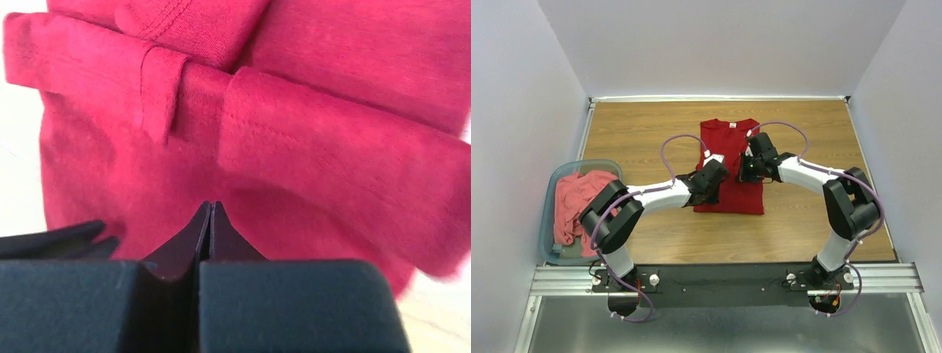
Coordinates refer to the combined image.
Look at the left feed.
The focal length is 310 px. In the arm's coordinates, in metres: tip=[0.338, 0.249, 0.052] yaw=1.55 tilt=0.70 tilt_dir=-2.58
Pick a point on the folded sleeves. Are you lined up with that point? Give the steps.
Folded sleeves: pixel (323, 158)
Where the gripper would land if lowered vertically: (228, 193)
Offset right in the image ≈ 0.050 m
Offset up in the image ≈ 0.030 m
Image right, in the arm's axes = (cos(yaw), sin(yaw)) = (cos(1.55), sin(1.55)) = (0.021, 1.000)
Image up, in the arm's axes = (-sin(yaw), cos(yaw)) = (-1.000, 0.021)
Move = offset right × image right + offset up × image up = 0.050 × (0.021, 1.000) + 0.030 × (-1.000, 0.021) = (-0.029, 0.051) m
Target = tip + move = (0.338, 0.249) + (-0.029, 0.051) = (0.309, 0.300) m
Distance to move = √((-0.029)² + 0.051²) = 0.059 m
Lined up (within 0.02 m)? 0.059 ≥ 0.02, so no
